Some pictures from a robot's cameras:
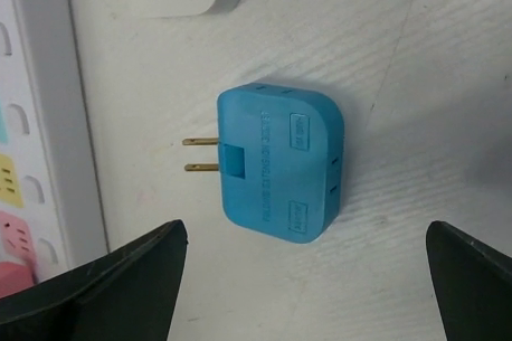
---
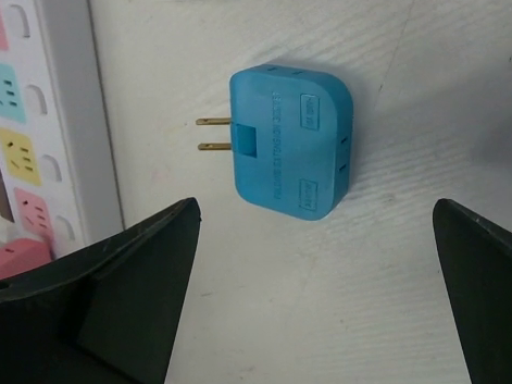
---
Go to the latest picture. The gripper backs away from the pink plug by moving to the right.
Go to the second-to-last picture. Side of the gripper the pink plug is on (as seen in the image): left
